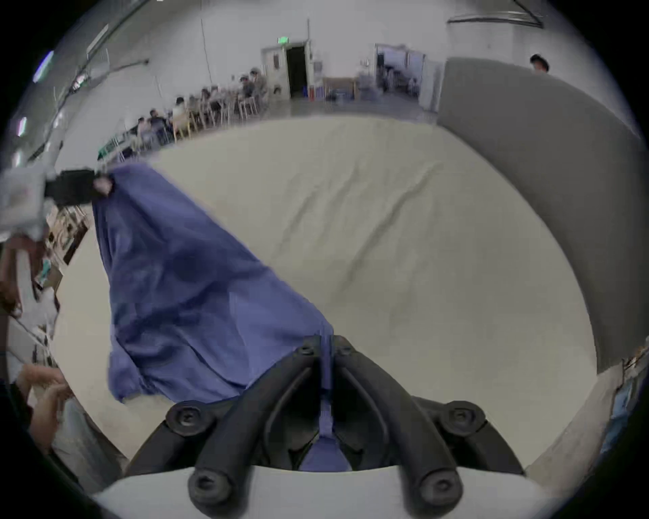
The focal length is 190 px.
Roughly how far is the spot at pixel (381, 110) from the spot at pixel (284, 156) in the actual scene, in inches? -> ~200.2in
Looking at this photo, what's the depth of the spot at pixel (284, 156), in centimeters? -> ~51.6cm
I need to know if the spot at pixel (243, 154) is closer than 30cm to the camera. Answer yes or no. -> No
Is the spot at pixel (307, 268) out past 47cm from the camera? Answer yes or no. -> No
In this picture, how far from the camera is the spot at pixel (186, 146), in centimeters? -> ~84.7cm
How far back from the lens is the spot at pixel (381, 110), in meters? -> ~3.815m
